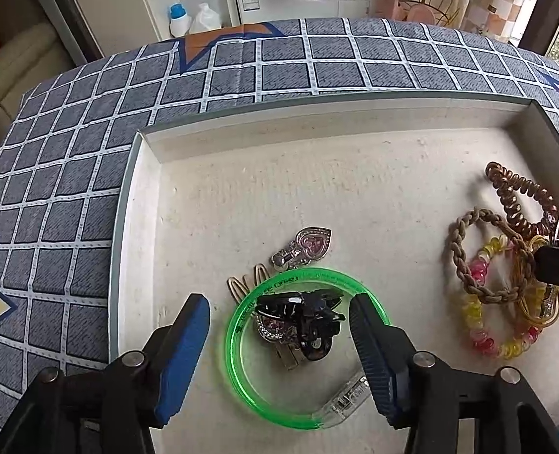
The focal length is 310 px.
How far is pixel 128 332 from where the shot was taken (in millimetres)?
130

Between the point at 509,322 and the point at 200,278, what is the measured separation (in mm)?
175

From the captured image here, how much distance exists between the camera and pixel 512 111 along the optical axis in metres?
0.170

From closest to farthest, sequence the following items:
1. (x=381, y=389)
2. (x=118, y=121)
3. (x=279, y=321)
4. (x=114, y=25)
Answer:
1. (x=381, y=389)
2. (x=279, y=321)
3. (x=118, y=121)
4. (x=114, y=25)

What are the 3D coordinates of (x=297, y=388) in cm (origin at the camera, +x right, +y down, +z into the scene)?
(0.9, 7.7, 13.2)

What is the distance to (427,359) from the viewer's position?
0.073 m

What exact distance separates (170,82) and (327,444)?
28.5 centimetres

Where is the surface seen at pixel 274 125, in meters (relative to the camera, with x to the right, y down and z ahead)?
(-0.003, -0.062, 0.179)

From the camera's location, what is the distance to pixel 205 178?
0.186 meters

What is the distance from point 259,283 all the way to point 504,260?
14.3cm

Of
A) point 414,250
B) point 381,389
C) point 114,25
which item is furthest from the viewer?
point 114,25

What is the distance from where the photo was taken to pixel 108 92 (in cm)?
24.3

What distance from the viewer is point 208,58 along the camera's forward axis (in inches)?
9.57

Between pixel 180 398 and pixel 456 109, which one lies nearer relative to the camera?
pixel 180 398

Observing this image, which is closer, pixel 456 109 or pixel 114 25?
pixel 456 109

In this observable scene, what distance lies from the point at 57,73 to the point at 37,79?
13.5 cm

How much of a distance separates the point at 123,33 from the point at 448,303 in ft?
3.645

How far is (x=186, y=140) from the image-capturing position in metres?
0.179

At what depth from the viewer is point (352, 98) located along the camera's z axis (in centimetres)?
16.7

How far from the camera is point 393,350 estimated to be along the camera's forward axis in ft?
0.258

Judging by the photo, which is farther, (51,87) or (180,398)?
(51,87)

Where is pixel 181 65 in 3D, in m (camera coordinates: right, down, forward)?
(-0.090, -0.148, 0.244)
